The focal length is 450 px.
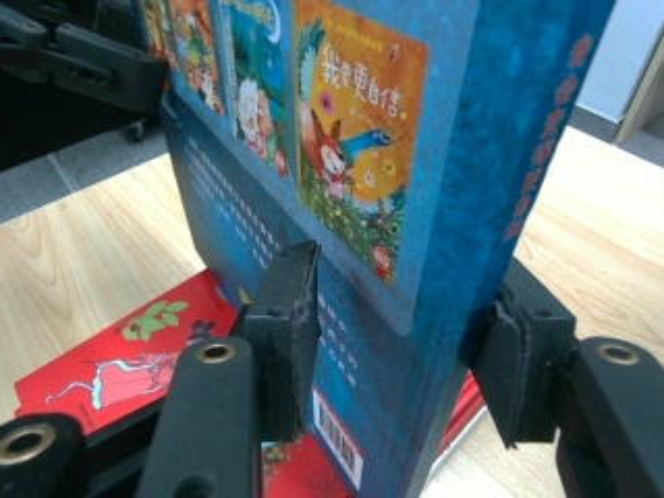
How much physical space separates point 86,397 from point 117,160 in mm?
1389

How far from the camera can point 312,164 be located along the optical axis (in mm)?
100

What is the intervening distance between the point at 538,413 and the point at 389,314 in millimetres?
33

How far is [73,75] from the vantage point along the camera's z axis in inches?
7.19

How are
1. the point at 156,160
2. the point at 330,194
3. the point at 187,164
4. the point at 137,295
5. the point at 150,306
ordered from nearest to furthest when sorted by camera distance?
the point at 330,194, the point at 187,164, the point at 150,306, the point at 137,295, the point at 156,160

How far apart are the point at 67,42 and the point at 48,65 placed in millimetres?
12

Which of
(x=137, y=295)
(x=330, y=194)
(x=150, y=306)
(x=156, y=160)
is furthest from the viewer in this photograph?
(x=156, y=160)

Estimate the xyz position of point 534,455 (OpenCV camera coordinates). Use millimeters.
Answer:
(110, 112, 238)

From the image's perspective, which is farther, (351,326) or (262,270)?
(262,270)

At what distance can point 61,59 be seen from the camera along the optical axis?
0.177 metres

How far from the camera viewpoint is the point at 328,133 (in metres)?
0.090

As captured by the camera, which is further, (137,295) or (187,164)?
(137,295)

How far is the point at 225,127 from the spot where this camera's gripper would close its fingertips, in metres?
0.090

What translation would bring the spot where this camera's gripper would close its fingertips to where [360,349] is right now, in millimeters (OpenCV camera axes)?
(-6, 19, 3)

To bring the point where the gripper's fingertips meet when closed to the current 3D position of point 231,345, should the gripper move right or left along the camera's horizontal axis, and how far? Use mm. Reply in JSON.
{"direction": "left", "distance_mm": 29}

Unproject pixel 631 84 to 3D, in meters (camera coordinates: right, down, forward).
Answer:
(0.894, -0.492, 1.295)

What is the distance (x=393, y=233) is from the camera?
0.269ft

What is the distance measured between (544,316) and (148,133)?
1.679 meters

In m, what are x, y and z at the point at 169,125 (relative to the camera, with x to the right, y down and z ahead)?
(-0.084, -0.064, 0.237)

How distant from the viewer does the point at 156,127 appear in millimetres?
1585

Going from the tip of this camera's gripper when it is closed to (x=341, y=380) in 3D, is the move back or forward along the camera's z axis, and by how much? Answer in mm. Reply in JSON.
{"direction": "forward", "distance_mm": 34}

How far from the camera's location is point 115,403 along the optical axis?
0.237 meters

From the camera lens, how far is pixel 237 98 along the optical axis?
13.9cm

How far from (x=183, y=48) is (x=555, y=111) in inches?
6.23

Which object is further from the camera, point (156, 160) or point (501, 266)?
point (156, 160)

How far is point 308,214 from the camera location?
0.380 ft

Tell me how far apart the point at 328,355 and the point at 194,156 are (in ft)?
0.401
